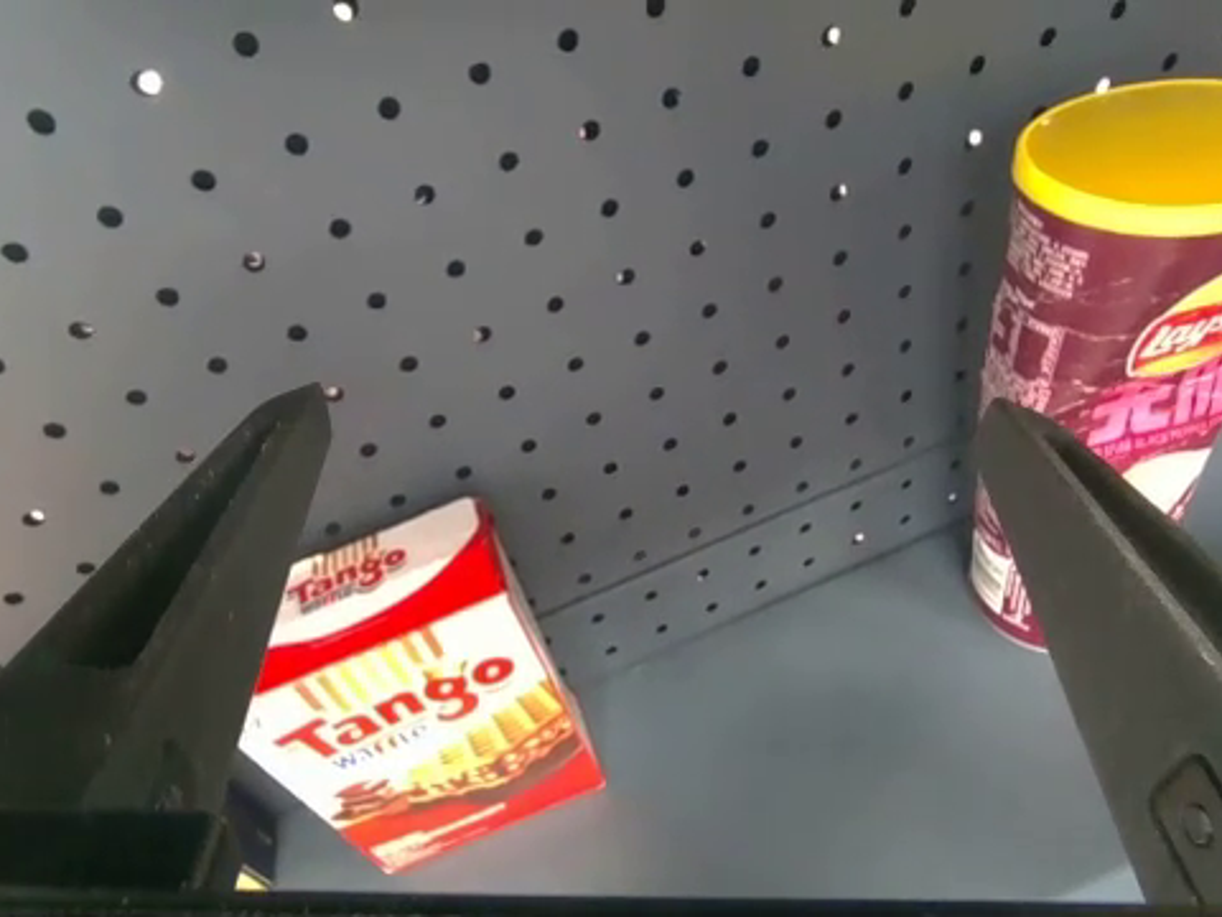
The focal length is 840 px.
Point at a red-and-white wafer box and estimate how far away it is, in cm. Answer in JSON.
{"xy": [413, 717], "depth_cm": 28.1}
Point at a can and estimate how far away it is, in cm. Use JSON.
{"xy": [1172, 166], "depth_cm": 21.7}
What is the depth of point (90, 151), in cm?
20.3
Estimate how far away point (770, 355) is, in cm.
31.0
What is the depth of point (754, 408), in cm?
32.4
